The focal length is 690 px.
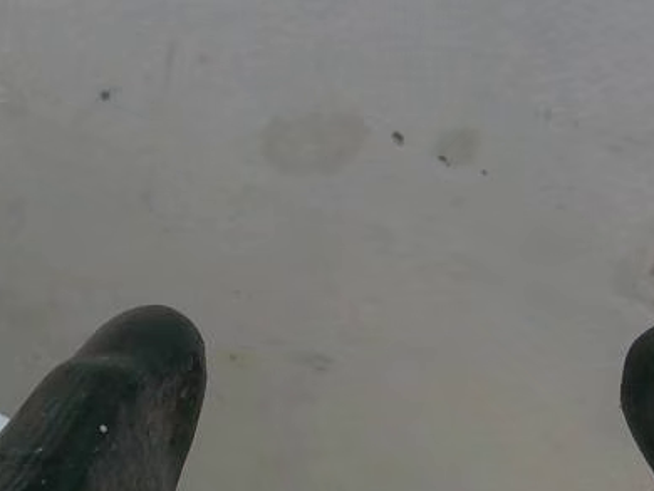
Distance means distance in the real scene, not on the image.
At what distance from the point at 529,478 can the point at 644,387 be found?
430mm

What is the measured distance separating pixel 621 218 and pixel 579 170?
0.040 meters

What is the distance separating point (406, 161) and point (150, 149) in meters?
0.204

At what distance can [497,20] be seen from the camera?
41.2cm

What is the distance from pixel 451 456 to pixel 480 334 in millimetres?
104

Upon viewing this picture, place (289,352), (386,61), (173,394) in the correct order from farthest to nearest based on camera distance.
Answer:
(289,352) → (386,61) → (173,394)

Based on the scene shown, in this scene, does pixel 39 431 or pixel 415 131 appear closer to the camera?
pixel 39 431

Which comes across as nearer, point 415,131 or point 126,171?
point 415,131

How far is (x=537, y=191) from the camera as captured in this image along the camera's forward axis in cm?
42.8

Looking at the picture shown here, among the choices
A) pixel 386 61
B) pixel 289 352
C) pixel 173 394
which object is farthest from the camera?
pixel 289 352

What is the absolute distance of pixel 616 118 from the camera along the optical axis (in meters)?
0.399

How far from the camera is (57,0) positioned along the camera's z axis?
0.534 meters

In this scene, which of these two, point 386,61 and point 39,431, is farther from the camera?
point 386,61

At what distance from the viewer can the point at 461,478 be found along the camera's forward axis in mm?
503

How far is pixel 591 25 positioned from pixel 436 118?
4.15 inches

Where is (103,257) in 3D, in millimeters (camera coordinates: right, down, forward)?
(-185, 11, 582)

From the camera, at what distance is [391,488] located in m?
0.530

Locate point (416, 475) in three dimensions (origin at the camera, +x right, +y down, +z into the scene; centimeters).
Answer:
(7.1, 17.9, 51.7)

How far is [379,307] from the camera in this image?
492 millimetres

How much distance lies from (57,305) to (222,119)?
0.246 m

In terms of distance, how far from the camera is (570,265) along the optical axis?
43.1 centimetres

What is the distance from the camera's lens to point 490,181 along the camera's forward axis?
438mm

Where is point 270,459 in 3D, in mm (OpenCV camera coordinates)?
(-46, 181, 568)
